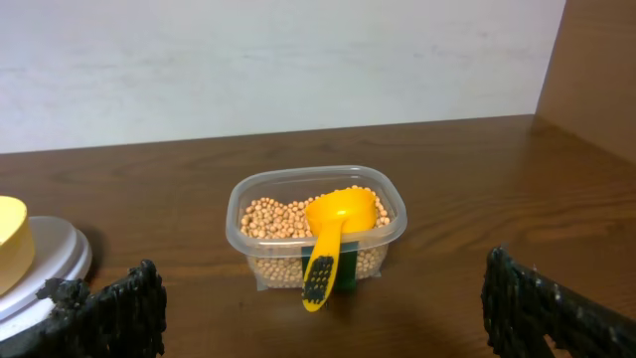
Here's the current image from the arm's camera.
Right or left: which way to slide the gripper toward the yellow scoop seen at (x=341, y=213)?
The answer is right.
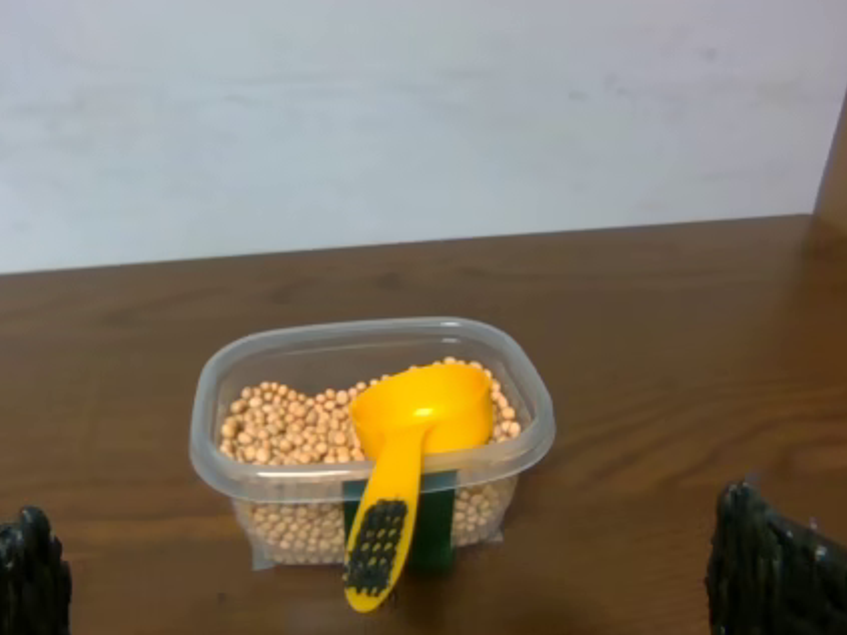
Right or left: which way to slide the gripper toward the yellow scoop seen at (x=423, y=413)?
The answer is right.
